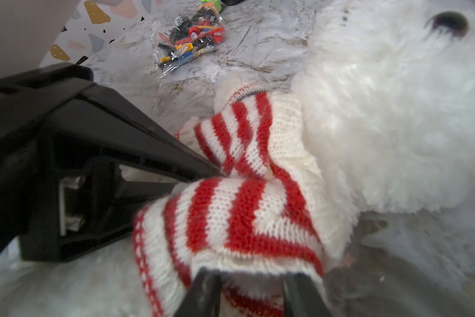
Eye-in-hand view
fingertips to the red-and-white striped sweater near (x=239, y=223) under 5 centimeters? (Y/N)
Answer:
Y
